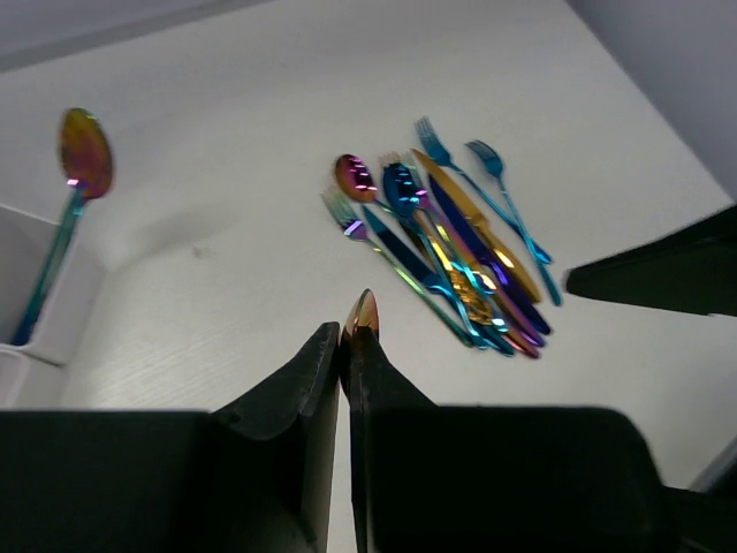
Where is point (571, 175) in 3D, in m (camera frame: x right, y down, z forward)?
(0.249, -0.129, 0.537)

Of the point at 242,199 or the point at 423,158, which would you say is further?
the point at 423,158

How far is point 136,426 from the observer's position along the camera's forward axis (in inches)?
1.30

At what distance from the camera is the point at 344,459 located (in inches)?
15.08

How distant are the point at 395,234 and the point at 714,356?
381 mm

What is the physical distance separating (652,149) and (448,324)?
1.276ft

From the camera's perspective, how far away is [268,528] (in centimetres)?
6.1

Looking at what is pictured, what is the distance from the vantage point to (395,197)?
17.96 inches

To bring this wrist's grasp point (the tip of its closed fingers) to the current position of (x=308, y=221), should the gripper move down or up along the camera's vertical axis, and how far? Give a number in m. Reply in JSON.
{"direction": "up", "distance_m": 0.078}

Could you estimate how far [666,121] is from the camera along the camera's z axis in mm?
606

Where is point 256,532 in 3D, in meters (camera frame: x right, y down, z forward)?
(-0.013, 0.031, 0.055)

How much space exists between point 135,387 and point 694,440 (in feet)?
1.77

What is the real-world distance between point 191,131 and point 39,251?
0.18m

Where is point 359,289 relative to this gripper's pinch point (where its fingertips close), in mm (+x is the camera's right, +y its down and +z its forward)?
(1, -11, 287)

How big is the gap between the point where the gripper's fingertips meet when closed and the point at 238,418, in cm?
7.7

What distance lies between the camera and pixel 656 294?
190mm

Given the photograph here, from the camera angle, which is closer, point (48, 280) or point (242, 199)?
point (48, 280)

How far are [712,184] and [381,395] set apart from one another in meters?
0.69

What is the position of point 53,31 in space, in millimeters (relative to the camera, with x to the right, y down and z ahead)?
(-317, -257, 455)

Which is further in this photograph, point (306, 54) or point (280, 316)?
point (306, 54)

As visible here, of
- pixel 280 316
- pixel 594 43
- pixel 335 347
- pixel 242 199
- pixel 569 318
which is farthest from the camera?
pixel 594 43

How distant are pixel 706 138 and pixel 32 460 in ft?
2.62

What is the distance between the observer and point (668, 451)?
0.104 ft

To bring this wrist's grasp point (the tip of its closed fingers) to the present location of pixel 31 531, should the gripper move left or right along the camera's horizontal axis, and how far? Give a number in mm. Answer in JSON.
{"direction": "left", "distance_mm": 16}

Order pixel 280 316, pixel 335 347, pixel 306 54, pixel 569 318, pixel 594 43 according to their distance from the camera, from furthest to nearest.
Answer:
pixel 594 43 → pixel 306 54 → pixel 569 318 → pixel 280 316 → pixel 335 347

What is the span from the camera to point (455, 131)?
52.2cm

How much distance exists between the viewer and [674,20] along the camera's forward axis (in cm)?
58.7
